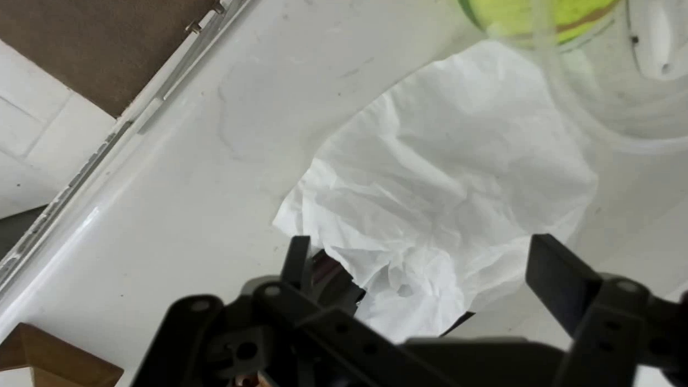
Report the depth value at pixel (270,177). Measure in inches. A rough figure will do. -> The camera is 8 inches from pixel (270,177).
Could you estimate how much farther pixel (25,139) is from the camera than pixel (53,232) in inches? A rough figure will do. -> Pixel (25,139) is farther by 44 inches.
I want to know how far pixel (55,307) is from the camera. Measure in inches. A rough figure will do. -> 9 inches, roughly.
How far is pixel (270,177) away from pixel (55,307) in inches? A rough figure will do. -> Looks like 5 inches.
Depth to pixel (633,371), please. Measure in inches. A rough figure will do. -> 3 inches, roughly.
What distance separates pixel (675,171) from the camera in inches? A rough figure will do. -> I'd estimate 10 inches.
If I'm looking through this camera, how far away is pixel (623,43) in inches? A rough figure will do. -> Its depth is about 8 inches.
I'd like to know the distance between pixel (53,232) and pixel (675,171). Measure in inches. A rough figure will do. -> They're about 14 inches apart.
